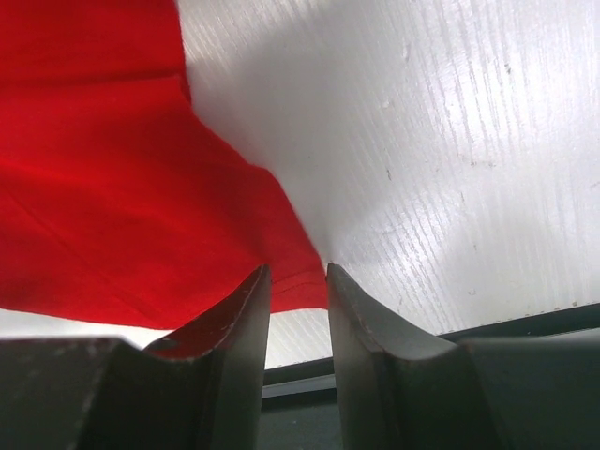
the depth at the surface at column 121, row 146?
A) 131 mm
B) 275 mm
A)
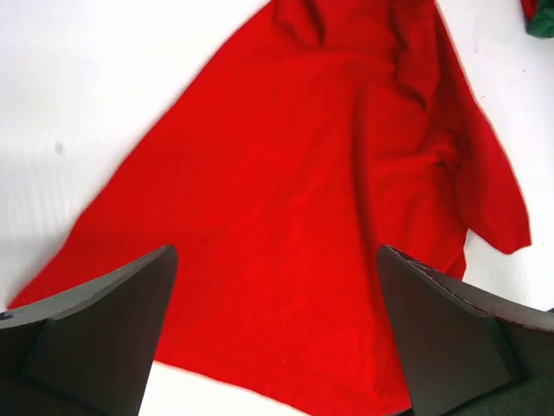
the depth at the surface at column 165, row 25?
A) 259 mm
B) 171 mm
A)
